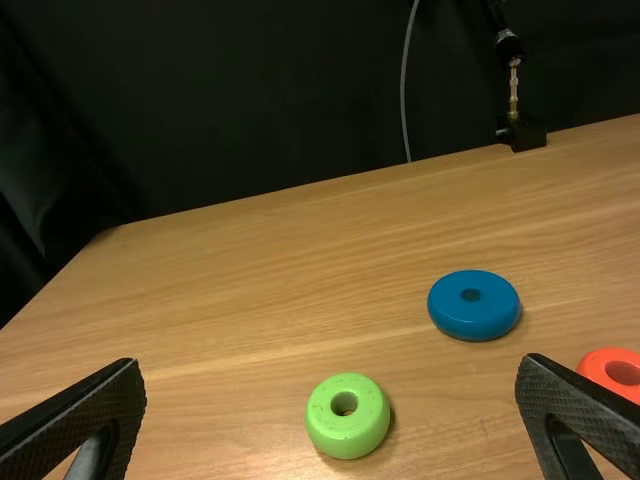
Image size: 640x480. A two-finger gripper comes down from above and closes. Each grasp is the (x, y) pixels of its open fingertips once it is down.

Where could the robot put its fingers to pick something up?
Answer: [[414, 309], [535, 311]]

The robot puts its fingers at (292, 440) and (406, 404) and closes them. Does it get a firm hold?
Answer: Yes

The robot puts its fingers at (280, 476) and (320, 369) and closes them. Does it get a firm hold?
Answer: No

